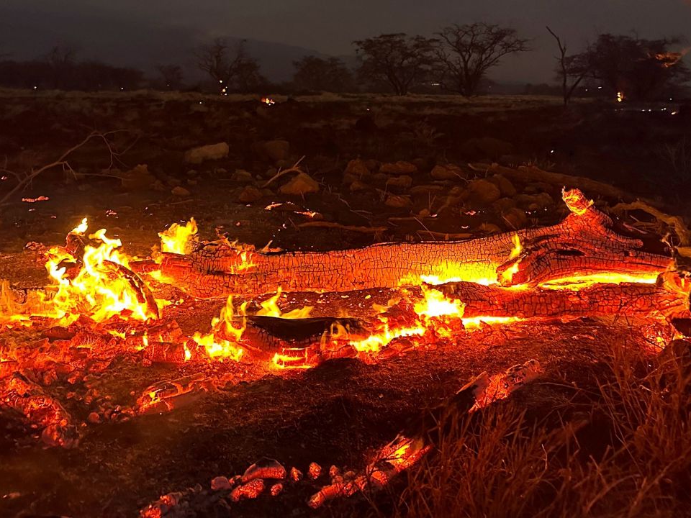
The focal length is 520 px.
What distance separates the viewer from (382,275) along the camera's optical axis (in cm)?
465

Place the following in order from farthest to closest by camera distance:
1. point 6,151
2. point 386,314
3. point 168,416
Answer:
point 6,151, point 386,314, point 168,416

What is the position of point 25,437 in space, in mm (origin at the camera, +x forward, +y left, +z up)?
(2542, 1602, -892)

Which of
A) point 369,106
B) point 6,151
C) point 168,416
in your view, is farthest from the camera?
point 369,106

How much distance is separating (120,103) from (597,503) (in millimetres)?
20219

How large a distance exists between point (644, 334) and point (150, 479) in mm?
3282

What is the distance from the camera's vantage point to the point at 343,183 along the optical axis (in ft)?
29.7

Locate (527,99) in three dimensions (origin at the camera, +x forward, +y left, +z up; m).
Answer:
(28.99, -9.88, 8.69)

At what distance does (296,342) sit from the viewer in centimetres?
334

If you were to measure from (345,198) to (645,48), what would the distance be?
27443 millimetres

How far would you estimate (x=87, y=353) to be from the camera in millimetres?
3313

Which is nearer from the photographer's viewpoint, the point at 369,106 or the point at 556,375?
the point at 556,375

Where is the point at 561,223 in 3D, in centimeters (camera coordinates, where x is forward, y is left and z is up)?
(458, -185, 31)

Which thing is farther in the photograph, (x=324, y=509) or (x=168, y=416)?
(x=168, y=416)

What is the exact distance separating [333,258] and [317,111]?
46.5 ft

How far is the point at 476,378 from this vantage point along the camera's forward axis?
9.26 feet

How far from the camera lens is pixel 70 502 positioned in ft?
7.12

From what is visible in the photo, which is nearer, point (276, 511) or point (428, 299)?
point (276, 511)

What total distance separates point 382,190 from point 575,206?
179 inches

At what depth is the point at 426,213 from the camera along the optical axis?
720cm

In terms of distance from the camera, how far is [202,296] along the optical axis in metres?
4.36

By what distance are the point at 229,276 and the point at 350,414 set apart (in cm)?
197

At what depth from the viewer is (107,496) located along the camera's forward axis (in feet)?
7.30
